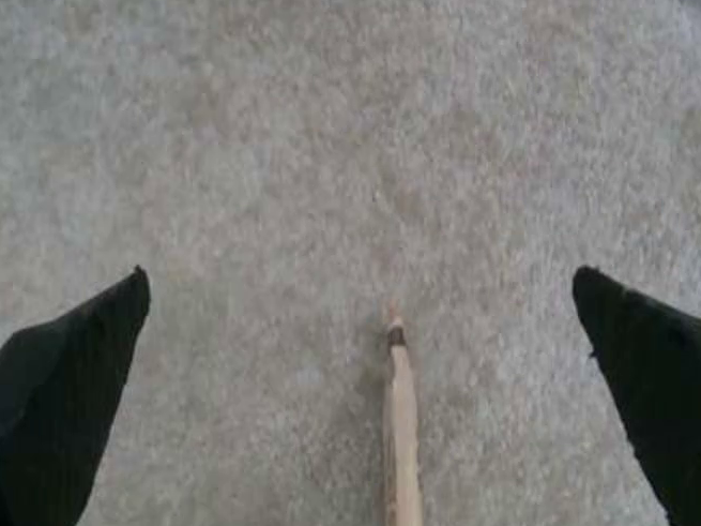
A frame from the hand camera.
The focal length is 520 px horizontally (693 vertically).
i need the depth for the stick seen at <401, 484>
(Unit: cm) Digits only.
18.4
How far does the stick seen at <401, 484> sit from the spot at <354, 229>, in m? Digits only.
0.087
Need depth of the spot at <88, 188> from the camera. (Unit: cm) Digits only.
21.8
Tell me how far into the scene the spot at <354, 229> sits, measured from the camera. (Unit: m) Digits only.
0.233
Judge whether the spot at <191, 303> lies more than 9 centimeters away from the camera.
yes
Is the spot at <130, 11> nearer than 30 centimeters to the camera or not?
yes
